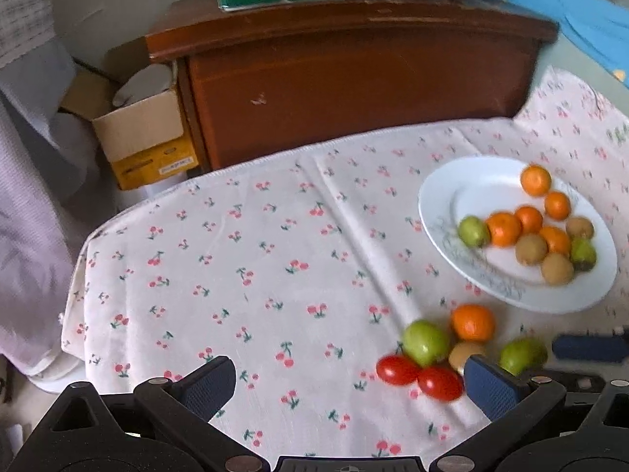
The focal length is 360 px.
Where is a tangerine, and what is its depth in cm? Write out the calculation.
Location: (505, 226)
Endpoints: (500, 211), (510, 246)
Size in the image = sqrt((510 - 500)^2 + (246 - 211)^2) = 36 px
True size ≈ 3.0 cm
Distance from the camera = focal length * true size / size in the image = 360 * 3.0 / 36 = 30.0 cm
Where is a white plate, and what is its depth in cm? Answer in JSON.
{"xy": [475, 185], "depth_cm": 35.3}
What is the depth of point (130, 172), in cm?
44.9
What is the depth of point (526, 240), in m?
0.273
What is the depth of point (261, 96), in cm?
32.9
